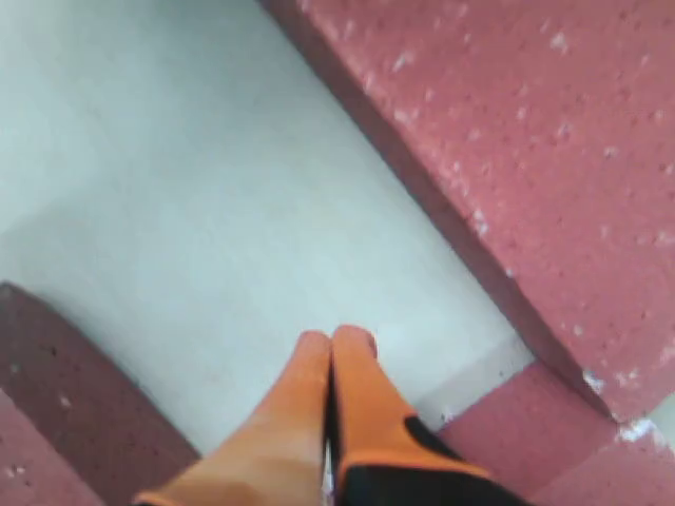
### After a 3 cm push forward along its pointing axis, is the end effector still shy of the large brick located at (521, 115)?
no

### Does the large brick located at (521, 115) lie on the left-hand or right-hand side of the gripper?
right

